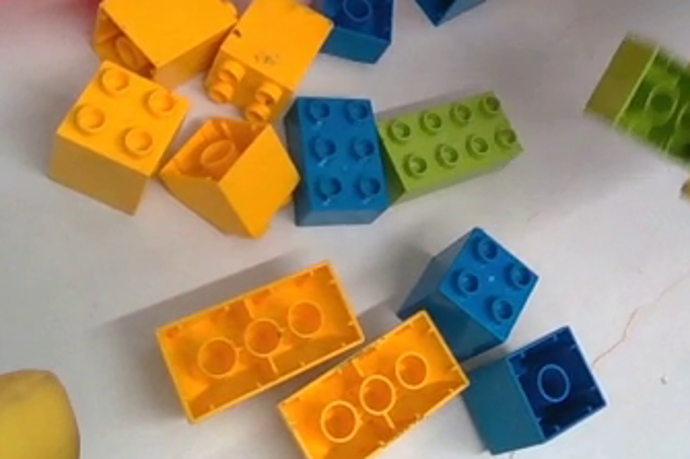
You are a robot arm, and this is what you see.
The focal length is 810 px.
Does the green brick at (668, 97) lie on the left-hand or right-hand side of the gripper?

Right.

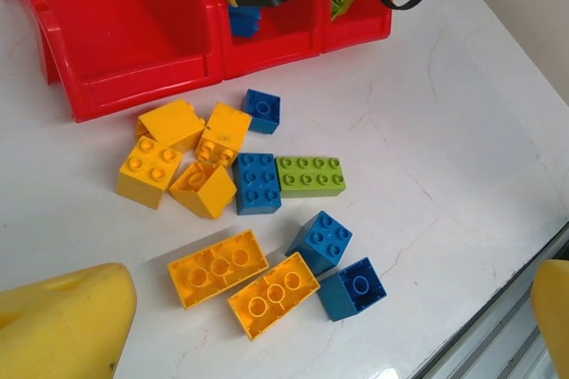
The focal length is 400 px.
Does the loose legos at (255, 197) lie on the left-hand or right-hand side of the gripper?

Left.

